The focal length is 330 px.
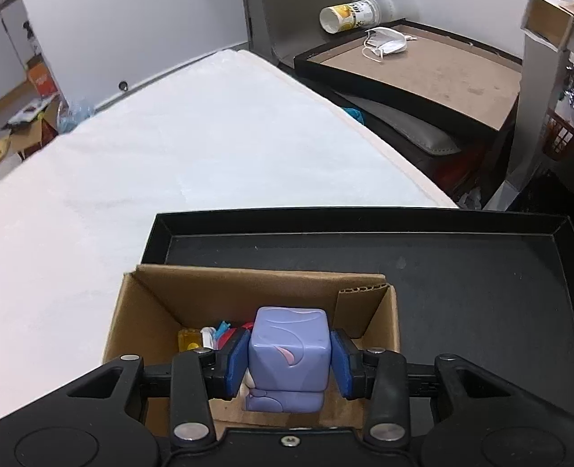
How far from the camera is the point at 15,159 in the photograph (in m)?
1.219

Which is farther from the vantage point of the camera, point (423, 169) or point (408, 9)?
point (408, 9)

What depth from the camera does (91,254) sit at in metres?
0.326

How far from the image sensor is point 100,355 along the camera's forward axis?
0.257 metres

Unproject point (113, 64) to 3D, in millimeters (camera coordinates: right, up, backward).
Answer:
(-756, 753, -1190)

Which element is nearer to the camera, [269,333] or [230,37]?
[269,333]

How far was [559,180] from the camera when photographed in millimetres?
581

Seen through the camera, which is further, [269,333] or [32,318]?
[32,318]

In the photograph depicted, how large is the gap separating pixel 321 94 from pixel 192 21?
1146 mm

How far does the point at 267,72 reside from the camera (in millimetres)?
496

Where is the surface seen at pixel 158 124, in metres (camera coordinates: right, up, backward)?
(-0.187, 0.161, -0.447)

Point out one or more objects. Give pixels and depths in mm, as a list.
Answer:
- open cardboard box (133, 313): 182 mm
- dark side table (423, 76): 526 mm
- tipped paper cup (352, 13): 597 mm
- white cloth (147, 175): 388 mm
- face mask (383, 42): 592 mm
- shallow black tray (481, 273): 270 mm

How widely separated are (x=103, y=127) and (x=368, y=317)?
0.494 m

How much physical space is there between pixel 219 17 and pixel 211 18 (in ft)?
0.123

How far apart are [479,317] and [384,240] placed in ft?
0.369

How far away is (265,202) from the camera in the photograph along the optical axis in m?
0.343

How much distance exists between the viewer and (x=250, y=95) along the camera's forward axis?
462 millimetres

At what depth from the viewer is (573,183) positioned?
0.553m
